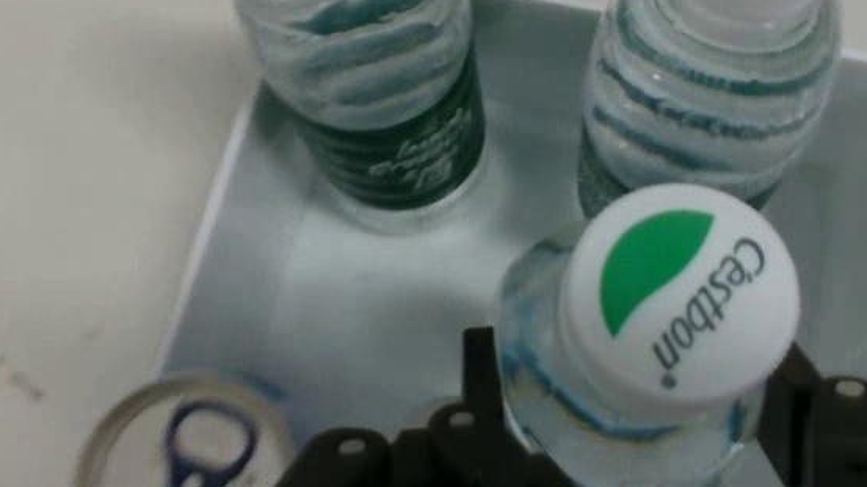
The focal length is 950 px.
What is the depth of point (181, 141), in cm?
37.4
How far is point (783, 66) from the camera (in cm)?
20.6
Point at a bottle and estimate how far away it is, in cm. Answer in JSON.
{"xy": [717, 46], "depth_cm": 20.1}
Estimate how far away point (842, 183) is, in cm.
33.4
